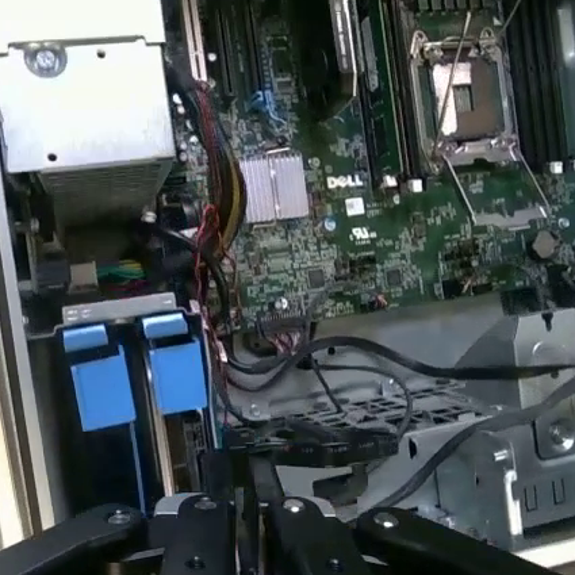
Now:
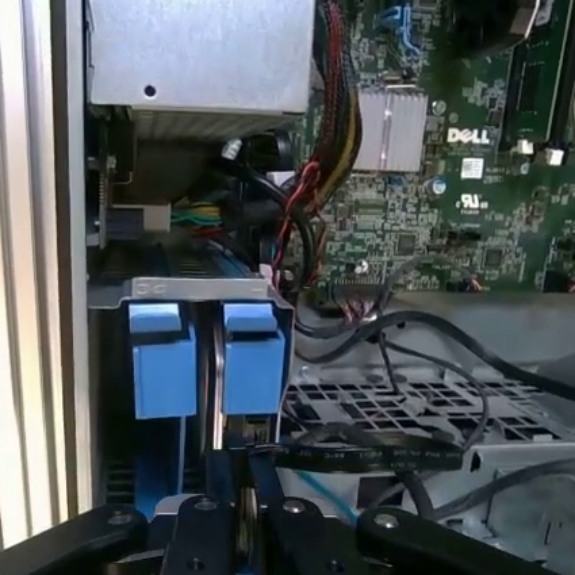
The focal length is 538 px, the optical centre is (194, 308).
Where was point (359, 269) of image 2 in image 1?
[280, 306]
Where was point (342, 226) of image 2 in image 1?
[257, 271]
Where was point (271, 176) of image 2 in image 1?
[182, 232]
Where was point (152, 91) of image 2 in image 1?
[53, 157]
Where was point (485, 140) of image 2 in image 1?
[358, 182]
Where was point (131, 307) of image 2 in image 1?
[65, 333]
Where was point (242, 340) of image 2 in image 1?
[163, 346]
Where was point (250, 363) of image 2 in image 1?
[174, 365]
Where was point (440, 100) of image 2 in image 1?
[314, 157]
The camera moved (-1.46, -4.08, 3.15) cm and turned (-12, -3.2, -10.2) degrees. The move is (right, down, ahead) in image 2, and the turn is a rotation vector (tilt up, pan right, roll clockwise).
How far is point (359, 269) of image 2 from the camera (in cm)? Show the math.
Match in image 1: (280, 306)
Lens distortion: small
Without the rotation = (280, 306) rotated by (12, 3.2, 10.2) degrees = (322, 210)
Disparity in y = 210 - 269 = -59 px
Pixels from centre = 210 - 308 = -98 px
Depth = (focal length * move down - pixels from centre * move ahead) / disparity = (538 * (-4.08) - (-98) * 3.15) / (-59) = (-2195.04 - (-308.7)) / (-59) = -1886.34 / (-59) = 32.0 cm
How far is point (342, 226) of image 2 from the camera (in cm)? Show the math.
Match in image 1: (257, 271)
Lens distortion: small
Without the rotation = (257, 271) rotated by (12, 3.2, 10.2) degrees = (307, 169)
Disparity in y = 169 - 226 = -57 px
Pixels from centre = 169 - 308 = -139 px
Depth = (focal length * move down - pixels from centre * move ahead) / disparity = (538 * (-4.08) - (-139) * 3.15) / (-57) = (-2195.04 - (-437.85)) / (-57) = -1757.19 / (-57) = 30.8 cm
